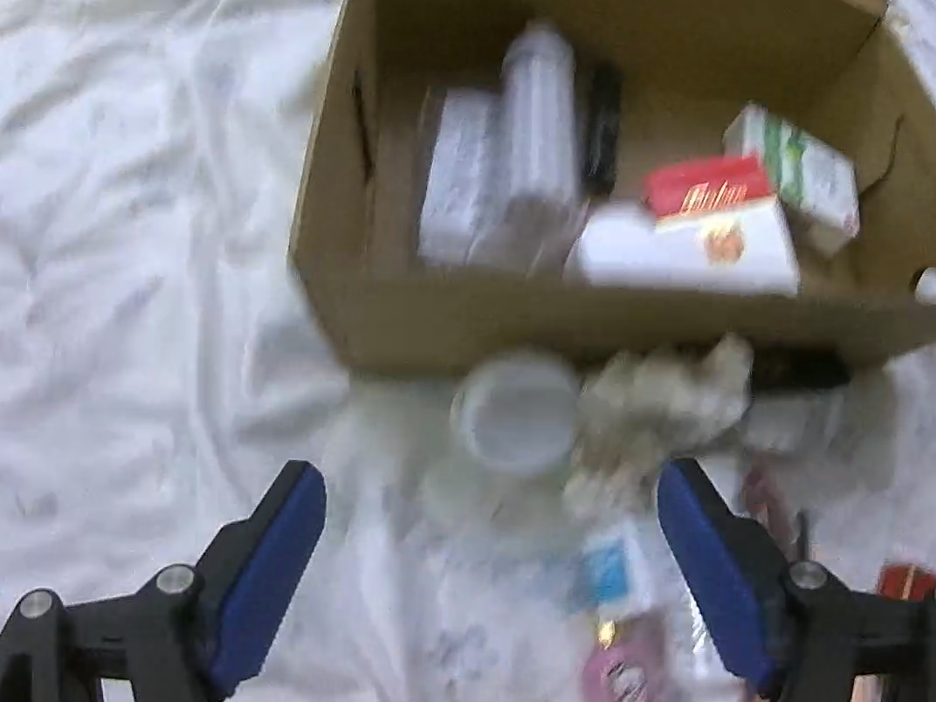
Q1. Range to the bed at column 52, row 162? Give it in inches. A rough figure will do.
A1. 9

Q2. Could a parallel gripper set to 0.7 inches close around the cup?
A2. No.

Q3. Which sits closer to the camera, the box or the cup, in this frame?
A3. box

